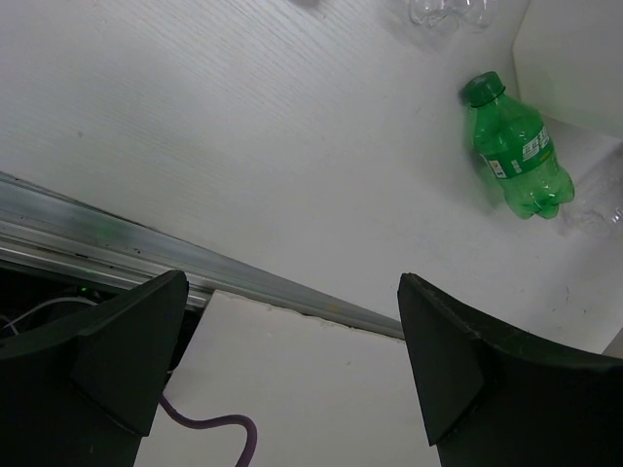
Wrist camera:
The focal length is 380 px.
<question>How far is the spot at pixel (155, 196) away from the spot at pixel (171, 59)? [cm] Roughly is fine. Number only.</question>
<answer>10</answer>
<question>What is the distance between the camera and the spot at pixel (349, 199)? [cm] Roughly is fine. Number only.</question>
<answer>37</answer>
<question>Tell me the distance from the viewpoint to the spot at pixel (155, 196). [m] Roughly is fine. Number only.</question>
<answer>0.30</answer>
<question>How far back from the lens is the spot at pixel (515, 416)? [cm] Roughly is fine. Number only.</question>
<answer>7</answer>
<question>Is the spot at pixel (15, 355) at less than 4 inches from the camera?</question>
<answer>Yep.</answer>
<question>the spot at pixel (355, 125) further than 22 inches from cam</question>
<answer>Nope.</answer>
